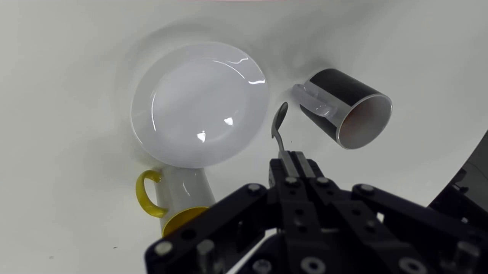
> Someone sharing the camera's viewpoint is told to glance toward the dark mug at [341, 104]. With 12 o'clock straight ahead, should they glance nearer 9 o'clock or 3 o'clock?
3 o'clock
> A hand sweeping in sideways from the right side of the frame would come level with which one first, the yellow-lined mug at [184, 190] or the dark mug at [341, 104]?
the dark mug
